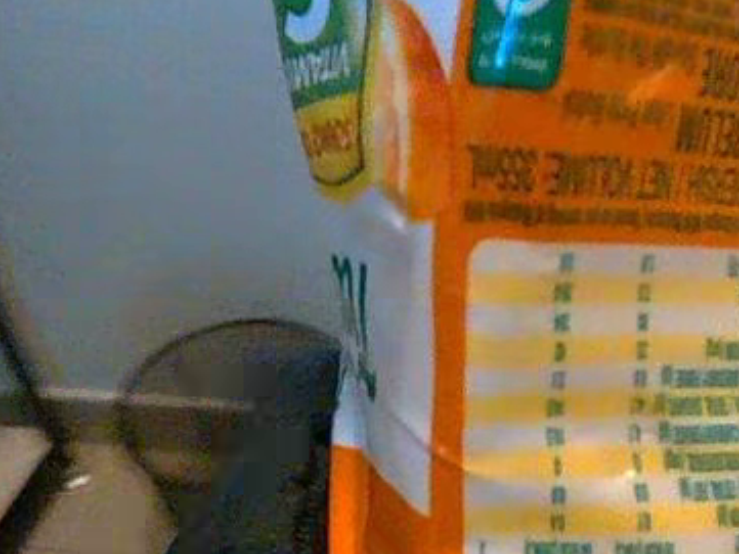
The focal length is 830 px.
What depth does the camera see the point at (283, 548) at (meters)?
0.063 meters
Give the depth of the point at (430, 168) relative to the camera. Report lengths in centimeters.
5.9 centimeters
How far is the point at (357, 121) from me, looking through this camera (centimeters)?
6.2 centimeters
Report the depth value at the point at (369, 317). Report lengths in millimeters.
63 millimeters
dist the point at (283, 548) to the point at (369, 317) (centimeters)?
1.9 centimeters
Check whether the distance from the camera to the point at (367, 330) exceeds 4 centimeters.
yes
